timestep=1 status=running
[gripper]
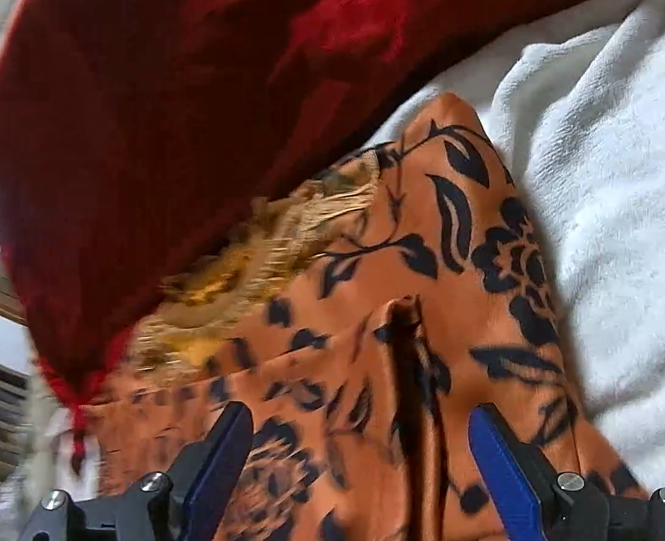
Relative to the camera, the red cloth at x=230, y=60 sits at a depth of 308mm.
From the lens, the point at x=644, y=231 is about 109mm away.
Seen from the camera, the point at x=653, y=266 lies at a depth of 101mm.
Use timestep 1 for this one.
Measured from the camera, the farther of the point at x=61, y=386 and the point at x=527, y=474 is the point at x=61, y=386.
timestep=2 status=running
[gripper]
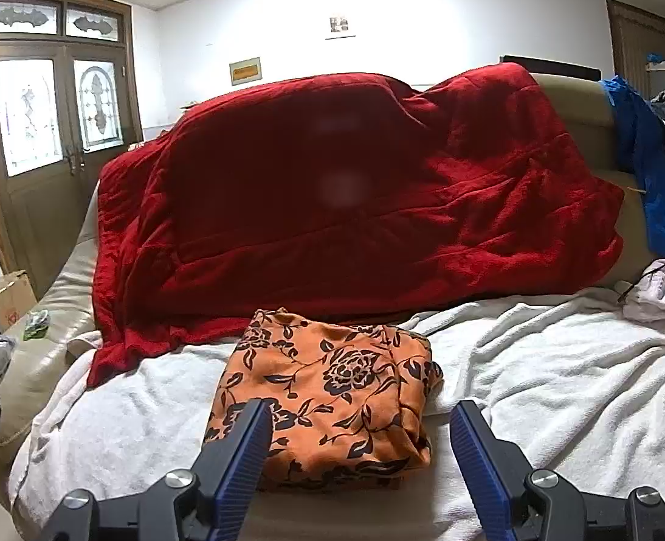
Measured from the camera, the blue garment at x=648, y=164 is 633mm away.
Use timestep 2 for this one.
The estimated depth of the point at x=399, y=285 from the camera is 637mm.
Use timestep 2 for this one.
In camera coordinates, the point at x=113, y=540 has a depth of 63mm.
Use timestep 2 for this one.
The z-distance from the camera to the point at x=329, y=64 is 3735mm.
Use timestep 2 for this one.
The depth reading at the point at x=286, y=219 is 733mm.
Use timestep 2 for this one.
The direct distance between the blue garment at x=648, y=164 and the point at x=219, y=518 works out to 1015mm.
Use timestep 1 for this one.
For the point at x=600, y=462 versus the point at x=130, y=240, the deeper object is the point at x=130, y=240.
